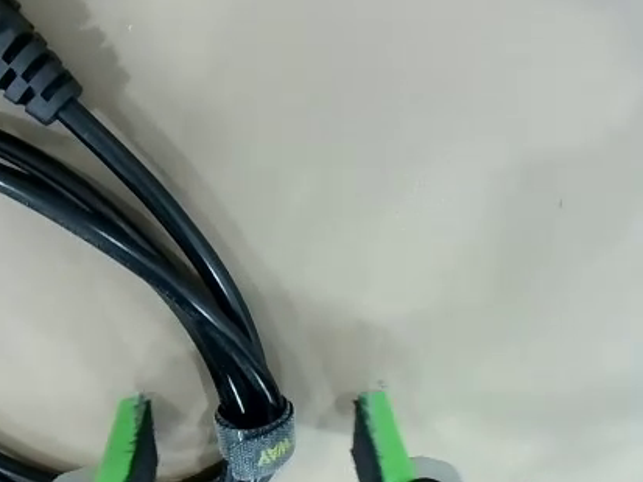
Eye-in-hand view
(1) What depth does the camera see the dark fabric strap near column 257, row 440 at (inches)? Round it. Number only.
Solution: 5
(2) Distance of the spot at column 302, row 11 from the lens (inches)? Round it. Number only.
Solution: 5
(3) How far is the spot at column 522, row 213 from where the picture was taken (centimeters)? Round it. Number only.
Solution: 15
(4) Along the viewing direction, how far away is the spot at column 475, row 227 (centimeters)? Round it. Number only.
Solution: 15
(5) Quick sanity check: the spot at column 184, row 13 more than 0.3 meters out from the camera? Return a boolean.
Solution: false
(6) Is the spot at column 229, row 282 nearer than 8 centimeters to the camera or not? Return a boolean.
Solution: false
